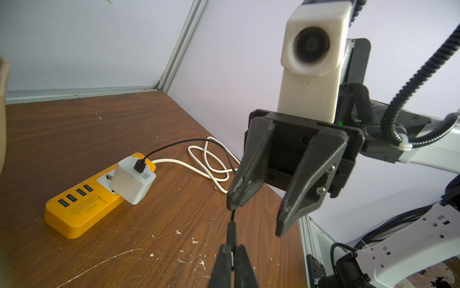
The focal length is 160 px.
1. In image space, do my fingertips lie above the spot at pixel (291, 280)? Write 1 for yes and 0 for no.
1
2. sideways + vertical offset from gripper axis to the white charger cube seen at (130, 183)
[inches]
left: 6 in, then down: 2 in
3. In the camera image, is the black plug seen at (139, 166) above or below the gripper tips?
above
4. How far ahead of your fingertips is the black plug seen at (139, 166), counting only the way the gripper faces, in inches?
approx. 6 in
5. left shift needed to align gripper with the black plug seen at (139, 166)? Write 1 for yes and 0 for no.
1
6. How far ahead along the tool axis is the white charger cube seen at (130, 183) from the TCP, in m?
approx. 0.13 m
